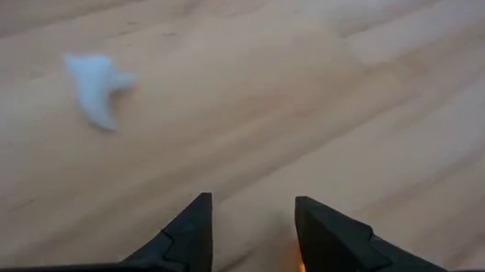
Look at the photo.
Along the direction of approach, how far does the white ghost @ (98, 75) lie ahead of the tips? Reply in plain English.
Projected onto the approach axis, the distance from the fingertips to the white ghost @ (98, 75) comes to 2.2 centimeters.
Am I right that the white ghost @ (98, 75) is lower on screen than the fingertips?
No.
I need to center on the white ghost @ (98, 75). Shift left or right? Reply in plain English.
The side of the gripper that the white ghost @ (98, 75) is on is the left.
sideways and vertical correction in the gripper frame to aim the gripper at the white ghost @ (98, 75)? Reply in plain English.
Aligning the claw with the white ghost @ (98, 75) in the tool frame takes 6.4 centimeters left and 4.6 centimeters up.
